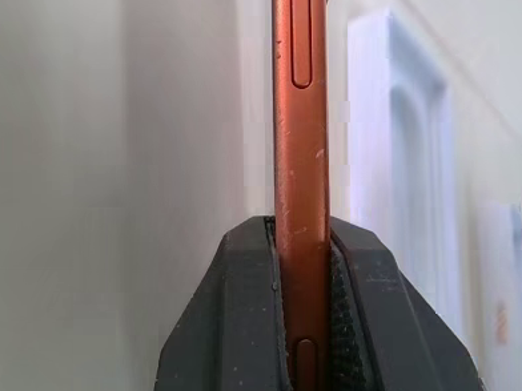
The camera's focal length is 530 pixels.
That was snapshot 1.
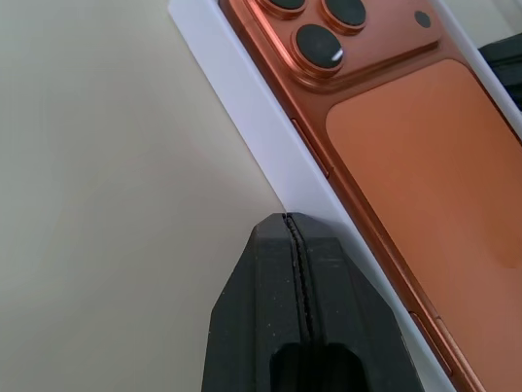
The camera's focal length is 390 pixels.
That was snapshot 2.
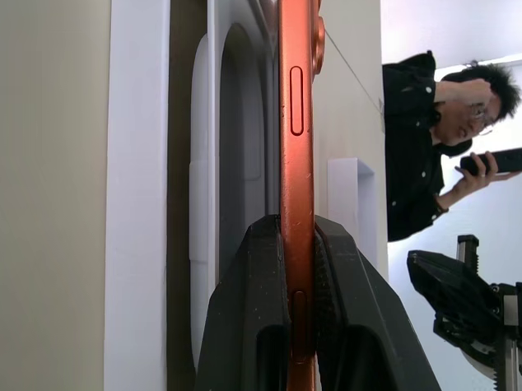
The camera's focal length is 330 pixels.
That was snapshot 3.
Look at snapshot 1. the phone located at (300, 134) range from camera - 8.2 centimeters
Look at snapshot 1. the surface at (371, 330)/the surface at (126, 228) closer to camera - the surface at (371, 330)
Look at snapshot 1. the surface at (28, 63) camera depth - 11.1 centimeters
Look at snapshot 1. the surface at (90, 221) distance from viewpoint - 11.8 centimeters
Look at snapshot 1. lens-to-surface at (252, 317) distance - 6.5 centimeters
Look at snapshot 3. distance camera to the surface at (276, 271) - 6.5 centimeters
